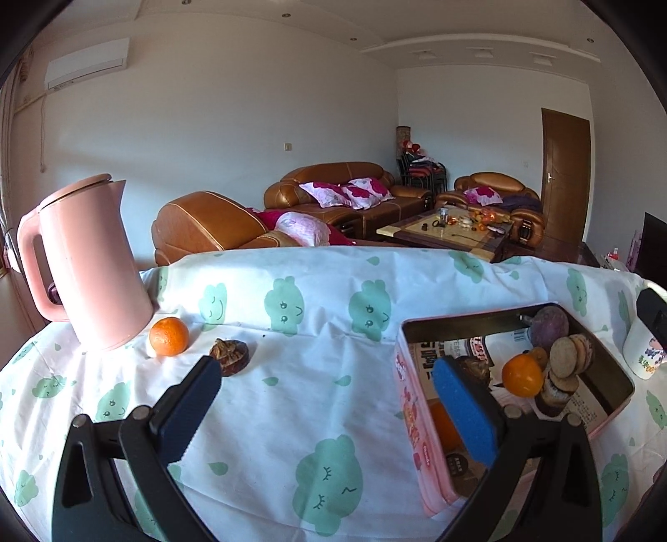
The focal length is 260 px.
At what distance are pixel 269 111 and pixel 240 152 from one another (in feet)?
1.963

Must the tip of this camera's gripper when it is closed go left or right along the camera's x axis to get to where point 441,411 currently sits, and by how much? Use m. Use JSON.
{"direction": "right", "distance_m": 0.072}

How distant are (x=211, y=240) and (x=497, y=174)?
3875 mm

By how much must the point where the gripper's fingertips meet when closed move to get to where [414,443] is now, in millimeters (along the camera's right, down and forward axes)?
(58, 69, 6)

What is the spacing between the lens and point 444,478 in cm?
8.6

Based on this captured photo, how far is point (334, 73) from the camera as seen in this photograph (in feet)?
8.445

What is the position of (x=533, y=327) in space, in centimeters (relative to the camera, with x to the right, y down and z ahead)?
(20.7, 4.2, 19.0)

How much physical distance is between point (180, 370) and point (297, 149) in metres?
2.927

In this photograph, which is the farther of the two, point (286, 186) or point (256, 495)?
point (286, 186)

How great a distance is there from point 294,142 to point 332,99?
0.947m

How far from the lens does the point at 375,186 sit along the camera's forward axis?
9.448 feet

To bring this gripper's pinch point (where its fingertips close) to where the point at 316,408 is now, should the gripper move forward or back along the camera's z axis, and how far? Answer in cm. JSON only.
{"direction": "forward", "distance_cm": 5.0}

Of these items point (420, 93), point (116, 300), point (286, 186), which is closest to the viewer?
point (116, 300)

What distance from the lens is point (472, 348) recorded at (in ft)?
0.695

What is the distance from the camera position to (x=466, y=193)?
2956 mm

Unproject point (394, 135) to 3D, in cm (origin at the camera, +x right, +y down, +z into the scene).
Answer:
(121.1, -265.1, 383.7)

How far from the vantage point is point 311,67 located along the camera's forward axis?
2.316 meters

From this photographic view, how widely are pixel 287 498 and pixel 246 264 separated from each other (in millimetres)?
250

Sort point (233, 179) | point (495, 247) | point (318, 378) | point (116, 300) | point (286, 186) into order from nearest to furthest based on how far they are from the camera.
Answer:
point (318, 378)
point (116, 300)
point (495, 247)
point (233, 179)
point (286, 186)

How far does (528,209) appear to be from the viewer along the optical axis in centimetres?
236.9

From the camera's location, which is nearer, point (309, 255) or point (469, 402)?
point (469, 402)

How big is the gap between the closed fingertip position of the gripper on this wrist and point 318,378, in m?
0.090

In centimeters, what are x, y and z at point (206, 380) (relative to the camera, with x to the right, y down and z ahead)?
(-4.8, 3.8, 9.0)

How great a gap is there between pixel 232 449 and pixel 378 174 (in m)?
3.699

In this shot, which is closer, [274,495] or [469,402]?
[469,402]

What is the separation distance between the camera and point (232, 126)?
200.0 centimetres

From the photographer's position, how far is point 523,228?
237.4cm
